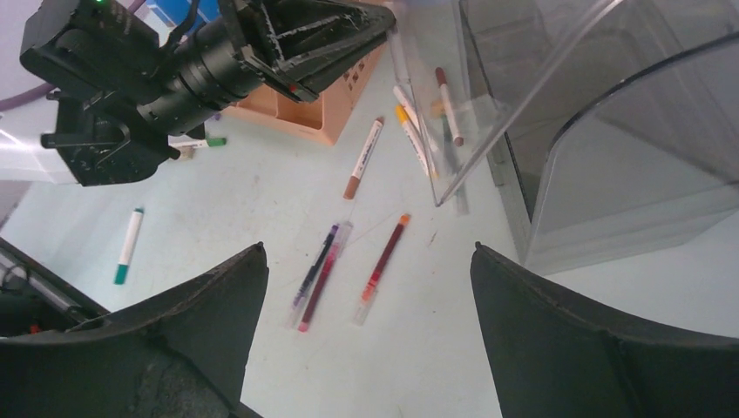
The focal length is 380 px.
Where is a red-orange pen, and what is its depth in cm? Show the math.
Pixel: (370, 289)
Edges: (356, 323), (404, 215)
Size in the image = sqrt((404 - 356)^2 + (323 - 215)^2) = 118 px
Real size: about 14.1 cm
Depth = focal length * real size / size in the image = 380 * 14.1 / 118 = 45.4 cm
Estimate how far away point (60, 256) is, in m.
0.635
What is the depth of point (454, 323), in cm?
40.7
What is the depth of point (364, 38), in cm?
25.5
